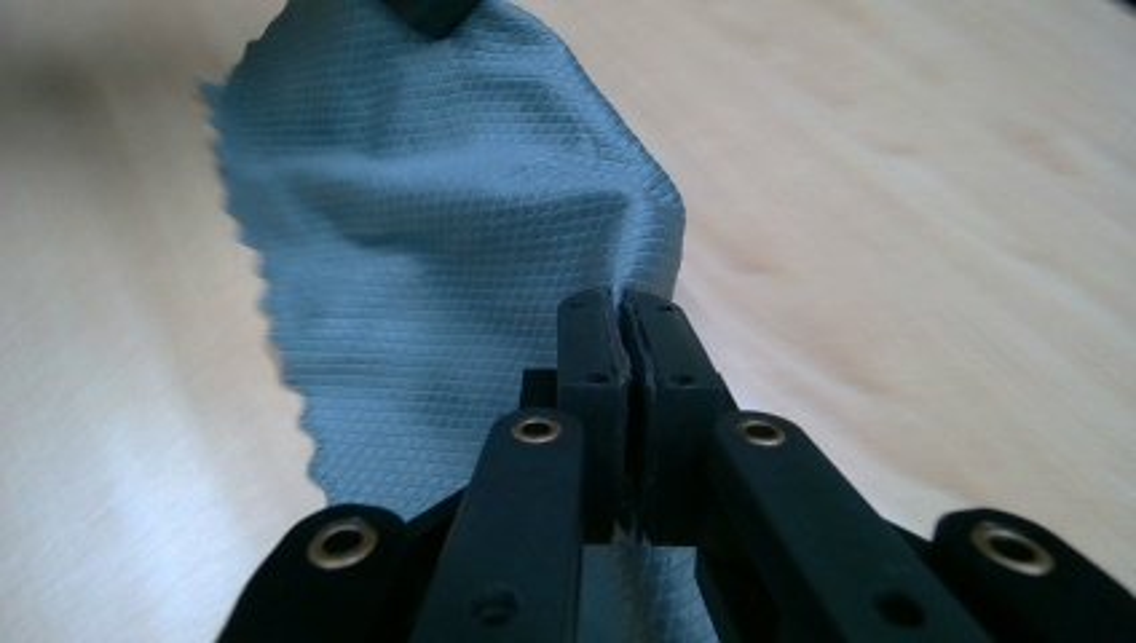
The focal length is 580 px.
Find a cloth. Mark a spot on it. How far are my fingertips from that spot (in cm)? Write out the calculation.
Where the fingertips would meet: at (612, 366), depth ≈ 11.2 cm
Cloth: at (451, 194), depth ≈ 14.9 cm
Ahead = object depth − fingertip depth = 14.9 − 11.2 = 3.7 cm
Right of the fingertips ≈ -3.8 cm
Down from the fingertips ≈ -4.1 cm
Distance = √(ahead² + right² + down²) = √(3.7² + (-3.8)² + (-4.1)²) = 6.7 cm
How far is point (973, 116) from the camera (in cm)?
26.2
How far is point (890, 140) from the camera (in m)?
0.244
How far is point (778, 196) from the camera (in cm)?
21.8
